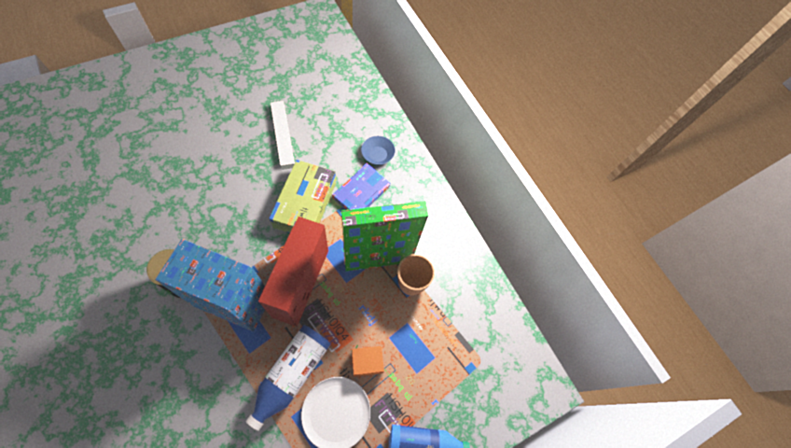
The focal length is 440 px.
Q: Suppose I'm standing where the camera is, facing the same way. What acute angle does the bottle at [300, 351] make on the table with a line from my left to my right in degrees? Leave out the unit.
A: 58
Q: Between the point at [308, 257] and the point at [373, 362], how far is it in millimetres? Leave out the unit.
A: 250
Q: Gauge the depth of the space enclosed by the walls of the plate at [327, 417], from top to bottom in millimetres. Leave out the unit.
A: 9
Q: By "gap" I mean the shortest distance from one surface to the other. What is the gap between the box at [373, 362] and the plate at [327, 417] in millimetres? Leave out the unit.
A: 9
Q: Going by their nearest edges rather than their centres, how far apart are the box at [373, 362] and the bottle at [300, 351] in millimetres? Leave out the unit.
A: 45
